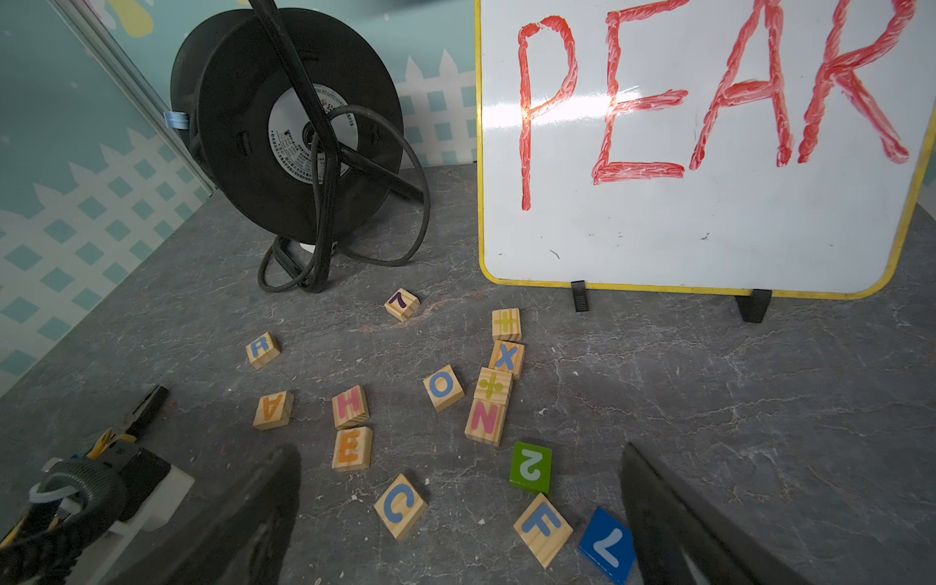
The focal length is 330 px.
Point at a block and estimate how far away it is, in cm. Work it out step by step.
Location: (541, 527)
Edge pixels: (526, 544), (561, 515)
Size in the image = sqrt((561 - 526)^2 + (544 - 515)^2) = 45 px
Actual size ≈ 3.1 cm
Depth = focal length * actual size / size in the image = 330 * 3.1 / 45 = 22.7 cm
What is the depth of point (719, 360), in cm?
29.3
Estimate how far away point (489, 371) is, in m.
0.315
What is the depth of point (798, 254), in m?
0.293
